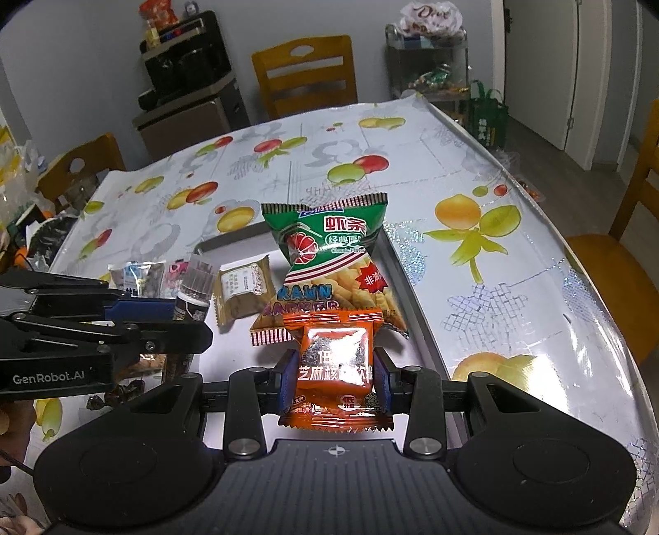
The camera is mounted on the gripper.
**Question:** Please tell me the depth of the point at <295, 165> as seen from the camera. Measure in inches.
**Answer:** 18.3

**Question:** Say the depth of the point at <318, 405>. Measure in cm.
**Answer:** 13.2

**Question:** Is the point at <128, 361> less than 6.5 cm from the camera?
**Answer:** No.

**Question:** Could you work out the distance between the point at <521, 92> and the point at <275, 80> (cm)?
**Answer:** 215.6

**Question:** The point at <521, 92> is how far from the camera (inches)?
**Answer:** 75.1

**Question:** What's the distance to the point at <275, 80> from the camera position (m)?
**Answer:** 1.108

